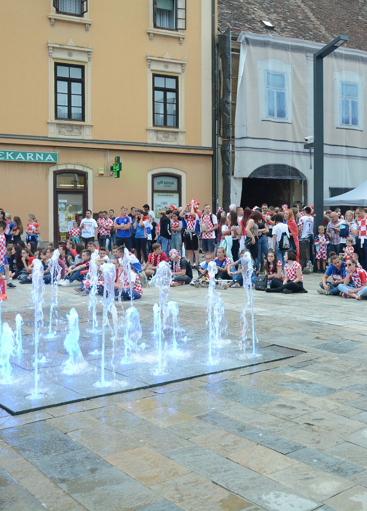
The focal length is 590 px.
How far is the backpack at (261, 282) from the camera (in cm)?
1261.7
